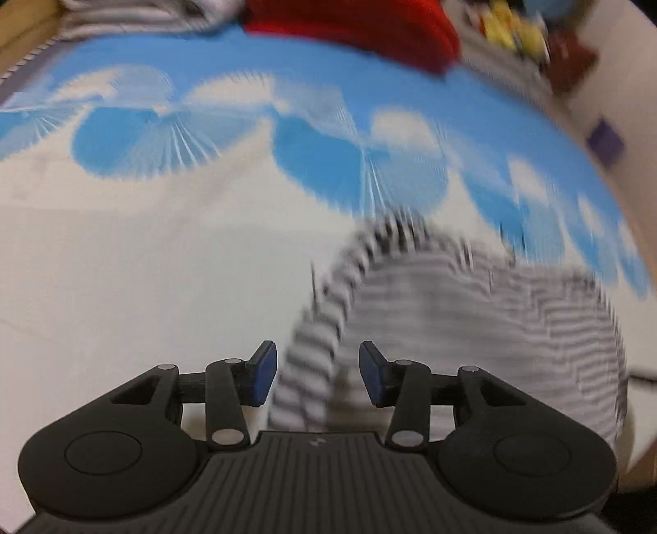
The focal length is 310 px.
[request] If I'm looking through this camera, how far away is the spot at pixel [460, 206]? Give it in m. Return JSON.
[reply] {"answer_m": 0.389}
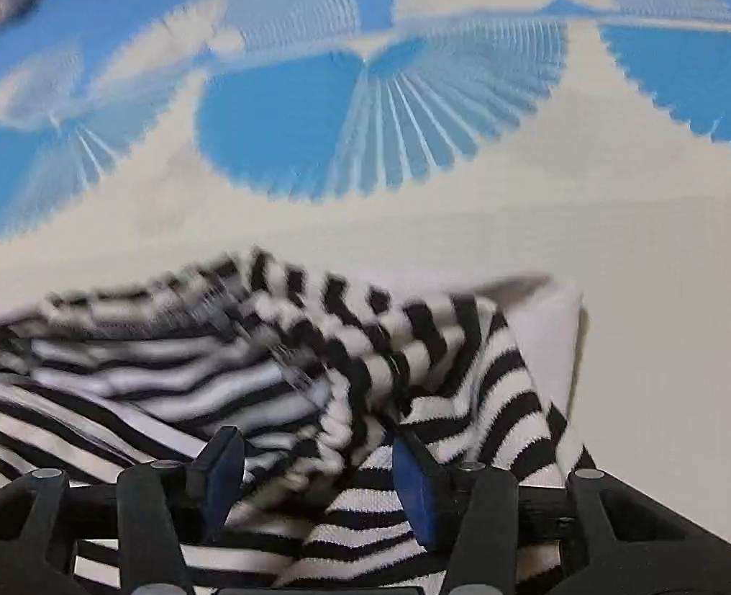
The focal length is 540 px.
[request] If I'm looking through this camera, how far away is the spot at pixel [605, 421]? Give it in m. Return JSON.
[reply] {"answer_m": 0.195}
